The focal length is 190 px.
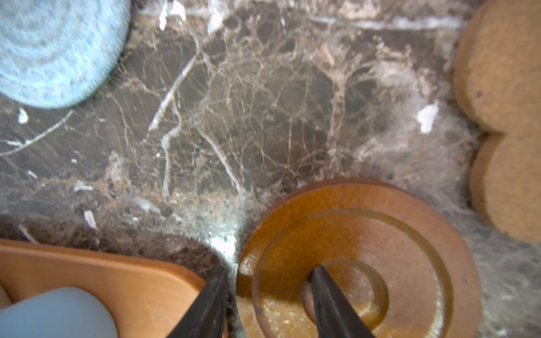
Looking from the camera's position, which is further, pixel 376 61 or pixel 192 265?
pixel 192 265

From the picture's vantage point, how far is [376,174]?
8.9 centimetres

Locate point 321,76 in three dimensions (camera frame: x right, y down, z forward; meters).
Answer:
(0.024, -0.039, 0.085)

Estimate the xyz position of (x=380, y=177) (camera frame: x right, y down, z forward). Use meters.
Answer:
(0.052, 0.004, 0.089)

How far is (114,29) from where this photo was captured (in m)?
0.09

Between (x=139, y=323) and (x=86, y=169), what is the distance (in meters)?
0.10

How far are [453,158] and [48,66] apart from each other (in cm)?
20.1

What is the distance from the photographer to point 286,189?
0.10 metres

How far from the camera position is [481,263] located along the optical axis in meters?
0.09

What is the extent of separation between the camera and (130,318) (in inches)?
4.76

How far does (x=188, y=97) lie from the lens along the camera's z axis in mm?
96

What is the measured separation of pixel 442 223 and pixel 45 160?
0.21 m

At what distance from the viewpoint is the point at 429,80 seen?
79mm

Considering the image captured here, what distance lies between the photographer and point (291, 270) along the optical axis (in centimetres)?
9.2

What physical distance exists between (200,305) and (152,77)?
10.1 cm

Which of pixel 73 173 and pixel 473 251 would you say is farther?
pixel 73 173

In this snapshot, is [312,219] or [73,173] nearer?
[312,219]
